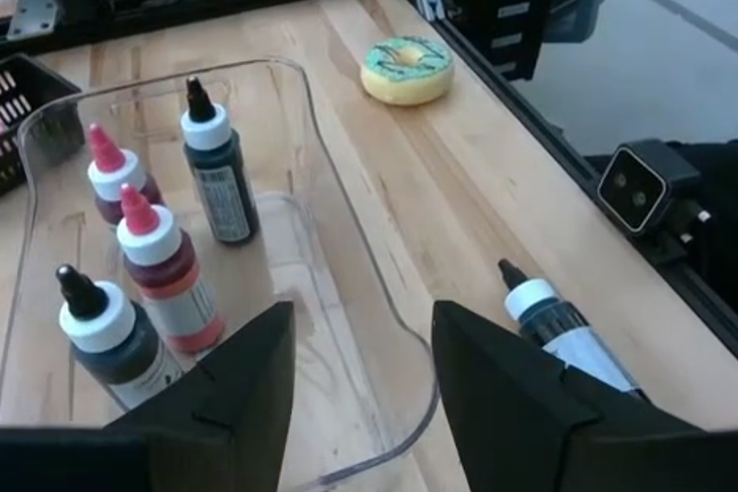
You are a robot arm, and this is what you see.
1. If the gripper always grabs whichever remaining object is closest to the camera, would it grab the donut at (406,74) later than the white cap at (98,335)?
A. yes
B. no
A.
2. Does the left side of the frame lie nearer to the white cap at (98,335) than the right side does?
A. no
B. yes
B.
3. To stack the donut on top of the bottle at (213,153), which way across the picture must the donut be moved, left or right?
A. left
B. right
A.
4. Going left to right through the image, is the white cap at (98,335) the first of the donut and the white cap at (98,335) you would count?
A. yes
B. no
A.
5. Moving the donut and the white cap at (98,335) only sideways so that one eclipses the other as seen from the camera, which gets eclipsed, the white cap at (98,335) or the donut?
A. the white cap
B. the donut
B.
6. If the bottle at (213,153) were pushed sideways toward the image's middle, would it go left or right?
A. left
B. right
B.
